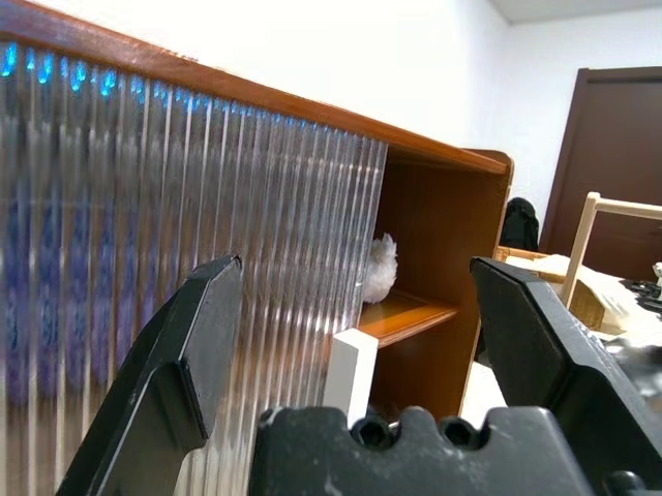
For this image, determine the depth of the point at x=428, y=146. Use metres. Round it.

0.31m

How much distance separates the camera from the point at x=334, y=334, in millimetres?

289mm

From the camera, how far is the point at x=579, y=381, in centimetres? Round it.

7cm

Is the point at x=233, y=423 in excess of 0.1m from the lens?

yes

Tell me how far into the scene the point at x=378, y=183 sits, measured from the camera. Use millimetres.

292mm

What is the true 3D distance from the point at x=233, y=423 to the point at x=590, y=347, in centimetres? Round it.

21cm

